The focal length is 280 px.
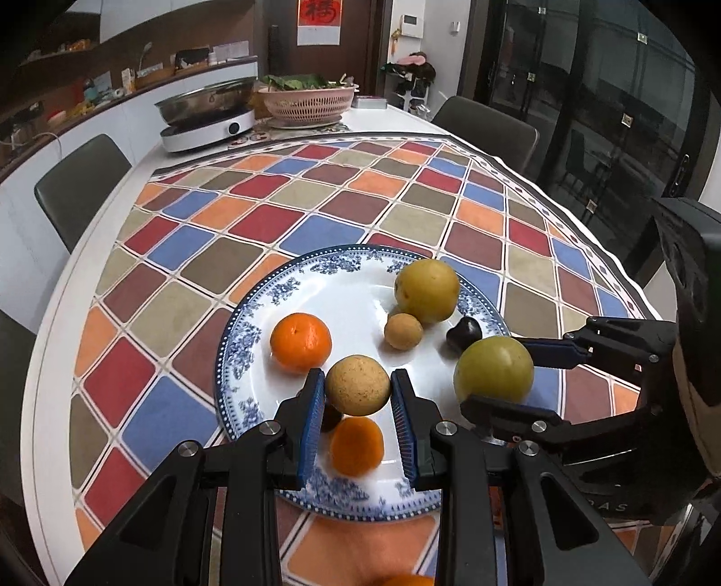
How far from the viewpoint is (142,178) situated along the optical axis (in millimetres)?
413

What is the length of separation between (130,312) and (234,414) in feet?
0.554

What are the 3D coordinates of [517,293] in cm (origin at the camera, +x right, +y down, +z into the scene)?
(16.2, -1.4, 24.8)

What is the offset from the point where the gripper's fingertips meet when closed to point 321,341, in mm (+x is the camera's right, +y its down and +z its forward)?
(-22, -13, 39)

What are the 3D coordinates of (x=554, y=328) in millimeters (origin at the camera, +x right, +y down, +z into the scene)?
(193, 22, 222)

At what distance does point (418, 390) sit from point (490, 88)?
6.458 ft

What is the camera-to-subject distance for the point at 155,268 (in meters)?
0.244

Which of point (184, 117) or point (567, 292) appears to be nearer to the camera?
point (567, 292)

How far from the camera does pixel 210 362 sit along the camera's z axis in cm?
18.4

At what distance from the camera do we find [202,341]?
0.641ft

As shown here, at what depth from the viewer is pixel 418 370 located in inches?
7.41

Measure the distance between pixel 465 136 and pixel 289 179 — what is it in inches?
22.47

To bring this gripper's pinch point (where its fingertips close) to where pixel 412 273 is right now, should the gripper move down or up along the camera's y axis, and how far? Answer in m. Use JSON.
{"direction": "up", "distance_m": 0.058}

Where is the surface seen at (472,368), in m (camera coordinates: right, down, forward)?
(0.063, 0.034, 0.139)

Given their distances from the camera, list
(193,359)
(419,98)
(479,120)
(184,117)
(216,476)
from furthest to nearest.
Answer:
(419,98), (479,120), (184,117), (193,359), (216,476)

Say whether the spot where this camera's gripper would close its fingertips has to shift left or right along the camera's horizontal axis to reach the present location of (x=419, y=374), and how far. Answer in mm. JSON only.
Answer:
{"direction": "right", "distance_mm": 44}

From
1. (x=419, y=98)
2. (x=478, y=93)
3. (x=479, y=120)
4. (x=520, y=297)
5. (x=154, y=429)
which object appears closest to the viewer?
(x=154, y=429)

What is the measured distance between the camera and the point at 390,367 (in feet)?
0.621

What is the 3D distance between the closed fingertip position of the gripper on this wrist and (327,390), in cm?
2.3

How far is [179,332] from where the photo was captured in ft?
0.649

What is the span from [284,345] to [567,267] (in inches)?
13.98

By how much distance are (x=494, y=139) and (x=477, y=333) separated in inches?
26.11

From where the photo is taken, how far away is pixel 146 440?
0.138m

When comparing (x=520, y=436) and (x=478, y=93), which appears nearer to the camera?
(x=520, y=436)

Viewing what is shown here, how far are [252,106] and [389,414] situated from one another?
0.734 meters

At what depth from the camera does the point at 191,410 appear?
0.159 metres

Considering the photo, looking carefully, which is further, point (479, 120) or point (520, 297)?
point (479, 120)
